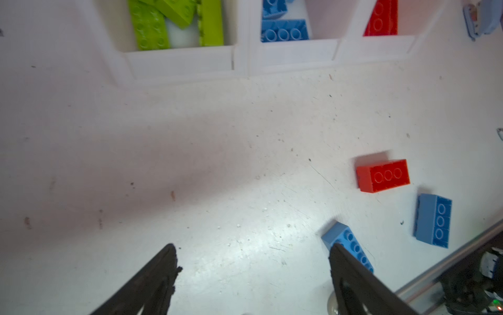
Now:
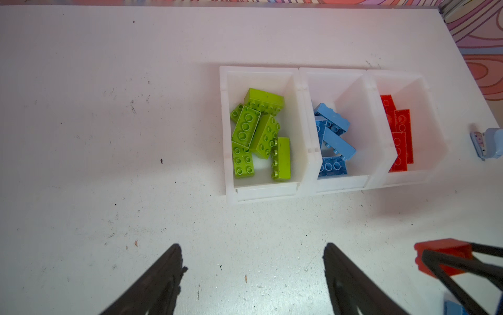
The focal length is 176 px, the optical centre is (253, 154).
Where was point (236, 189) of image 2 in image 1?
[126, 54]
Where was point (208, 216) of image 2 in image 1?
[103, 117]
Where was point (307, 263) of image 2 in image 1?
[259, 170]
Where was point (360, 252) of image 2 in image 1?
[327, 152]
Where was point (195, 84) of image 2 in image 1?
out of view
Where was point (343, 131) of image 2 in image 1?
out of view
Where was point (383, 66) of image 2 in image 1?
out of view
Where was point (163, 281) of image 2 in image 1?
on the gripper
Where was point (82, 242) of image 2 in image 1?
out of view
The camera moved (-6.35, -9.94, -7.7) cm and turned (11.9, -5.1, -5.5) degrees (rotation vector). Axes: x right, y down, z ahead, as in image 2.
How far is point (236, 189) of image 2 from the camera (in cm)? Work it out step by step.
Match in image 1: (126, 54)
Lens distortion: small, but non-square pixels can throw off triangulation
Depth: about 24.6 cm
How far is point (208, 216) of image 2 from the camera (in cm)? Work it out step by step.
Match in image 1: (103, 117)
Lens distortion: small
With the camera's turn undone = (103, 117) rotated by (-11.9, 5.1, 5.5) degrees = (134, 143)
Parallax in x = 134 - 208 = -74 px
Pixels from centre = 134 - 253 = -119 px
Depth = (focal length * move right - pixels from centre * move ahead) / parallax = (176 * (-6.35) - (-119) * (-7.7)) / (-74) = (-1117.6 - 916.3) / (-74) = -2033.9 / (-74) = 27.5 cm
